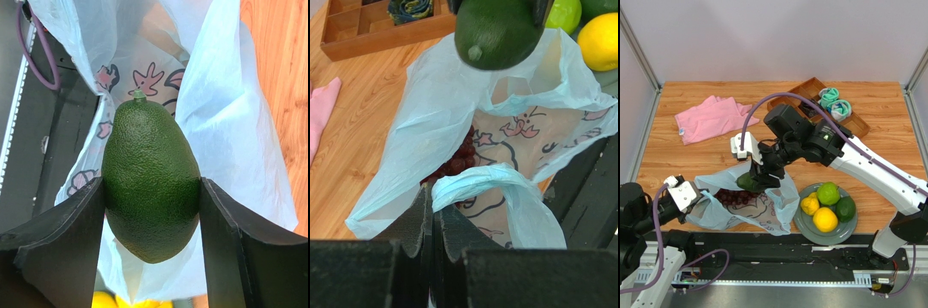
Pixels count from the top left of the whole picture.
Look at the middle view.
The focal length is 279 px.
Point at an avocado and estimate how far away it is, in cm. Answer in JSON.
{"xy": [495, 32], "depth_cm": 15.1}
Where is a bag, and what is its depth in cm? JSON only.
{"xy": [441, 116], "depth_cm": 25.0}
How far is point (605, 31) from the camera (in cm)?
37.6
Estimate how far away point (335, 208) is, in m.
0.491
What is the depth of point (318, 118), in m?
0.563
